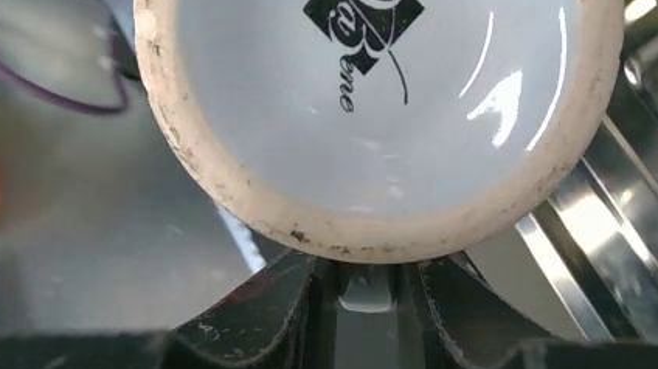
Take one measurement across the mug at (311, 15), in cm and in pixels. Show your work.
Physical span: about 6.4 cm
Edge pixels: (135, 15), (621, 15)
Span in pixels = 621 - 135 = 486 px
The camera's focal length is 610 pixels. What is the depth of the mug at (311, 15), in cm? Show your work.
Depth = focal length * physical span / span in pixels = 610 * 6.4 / 486 = 8.0 cm
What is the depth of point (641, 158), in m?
0.29
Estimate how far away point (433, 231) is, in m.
0.08
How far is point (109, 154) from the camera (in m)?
0.49
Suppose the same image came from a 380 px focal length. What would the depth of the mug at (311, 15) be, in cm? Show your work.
Depth = focal length * physical span / span in pixels = 380 * 6.4 / 486 = 5.0 cm
